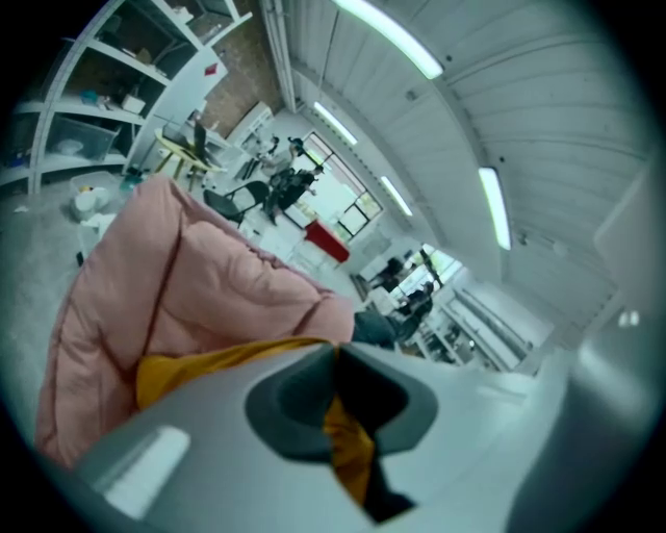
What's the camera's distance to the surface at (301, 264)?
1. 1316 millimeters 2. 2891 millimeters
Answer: 2. 2891 millimeters
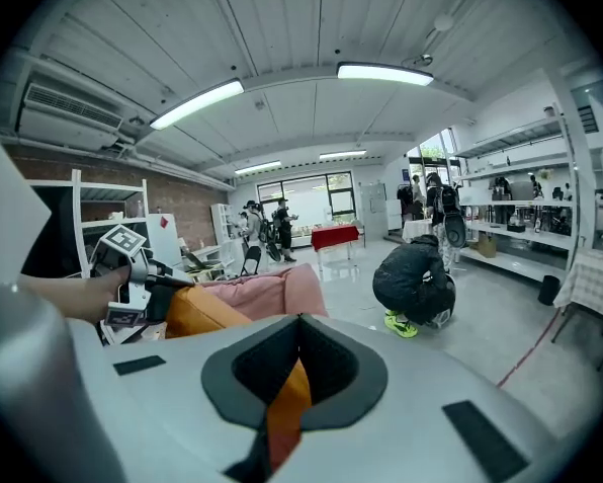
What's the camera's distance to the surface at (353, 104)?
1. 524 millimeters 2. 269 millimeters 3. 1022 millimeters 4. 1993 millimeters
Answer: 4. 1993 millimeters
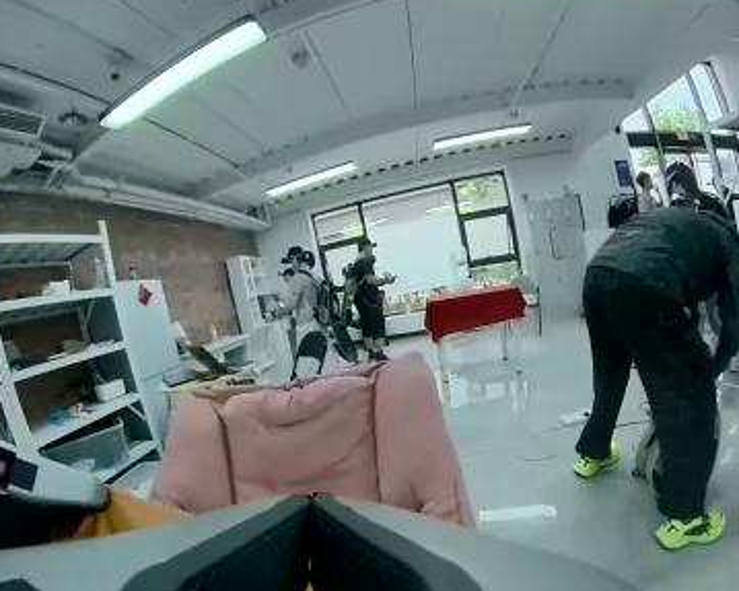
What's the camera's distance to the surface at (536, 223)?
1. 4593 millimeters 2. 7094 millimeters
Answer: 1. 4593 millimeters
